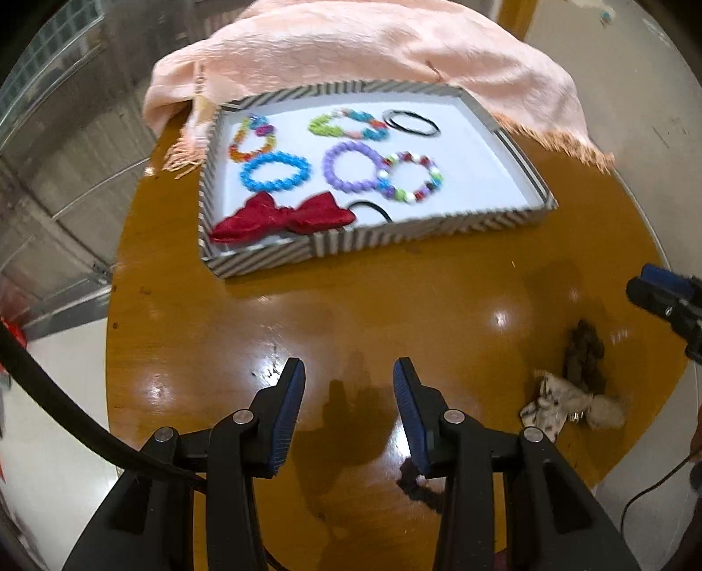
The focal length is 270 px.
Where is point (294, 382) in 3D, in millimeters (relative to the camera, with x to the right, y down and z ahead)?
(-22, 38, 101)

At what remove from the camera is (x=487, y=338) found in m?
0.19

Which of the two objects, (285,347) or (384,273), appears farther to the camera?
(384,273)

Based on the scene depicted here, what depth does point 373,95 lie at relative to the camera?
0.29 m

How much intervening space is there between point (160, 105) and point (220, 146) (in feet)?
0.56

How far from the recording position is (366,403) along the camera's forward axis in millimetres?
172

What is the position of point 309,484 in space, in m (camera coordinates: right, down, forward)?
(-0.028, 0.134, 0.147)

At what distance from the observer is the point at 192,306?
194 mm

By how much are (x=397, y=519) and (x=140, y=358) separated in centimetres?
23.8

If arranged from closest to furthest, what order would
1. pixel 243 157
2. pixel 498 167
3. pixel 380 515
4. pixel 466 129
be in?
pixel 380 515 → pixel 243 157 → pixel 498 167 → pixel 466 129

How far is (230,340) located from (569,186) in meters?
0.46

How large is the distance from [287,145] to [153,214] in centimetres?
16.6

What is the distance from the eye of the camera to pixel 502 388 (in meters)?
0.18

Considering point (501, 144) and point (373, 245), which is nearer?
point (373, 245)

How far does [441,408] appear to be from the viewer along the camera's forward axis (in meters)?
0.08

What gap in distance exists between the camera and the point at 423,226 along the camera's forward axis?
0.652 feet

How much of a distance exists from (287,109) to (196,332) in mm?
279

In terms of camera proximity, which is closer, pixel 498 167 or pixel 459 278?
pixel 459 278

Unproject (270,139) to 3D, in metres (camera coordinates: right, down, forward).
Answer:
(-0.090, -0.163, 0.264)

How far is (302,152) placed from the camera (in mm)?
258

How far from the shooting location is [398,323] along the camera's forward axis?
0.642 ft

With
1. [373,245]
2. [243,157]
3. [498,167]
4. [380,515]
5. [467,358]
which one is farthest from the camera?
[498,167]

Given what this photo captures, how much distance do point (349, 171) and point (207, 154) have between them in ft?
0.46
